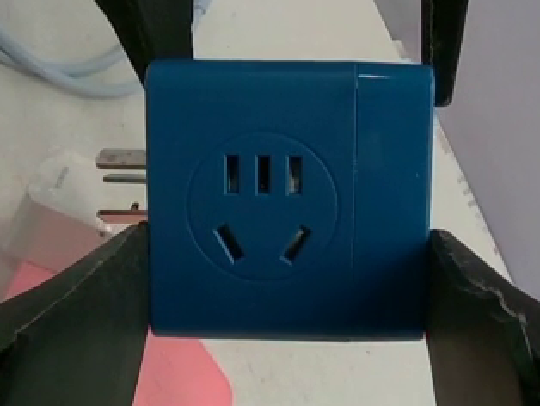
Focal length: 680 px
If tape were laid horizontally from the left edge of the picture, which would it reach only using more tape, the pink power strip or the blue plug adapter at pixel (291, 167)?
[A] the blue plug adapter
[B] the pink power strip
A
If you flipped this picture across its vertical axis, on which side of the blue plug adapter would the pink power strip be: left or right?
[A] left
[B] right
B
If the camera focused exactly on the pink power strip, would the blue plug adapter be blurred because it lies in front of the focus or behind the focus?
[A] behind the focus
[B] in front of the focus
B
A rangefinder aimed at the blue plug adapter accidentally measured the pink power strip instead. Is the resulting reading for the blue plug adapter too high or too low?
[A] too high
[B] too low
A
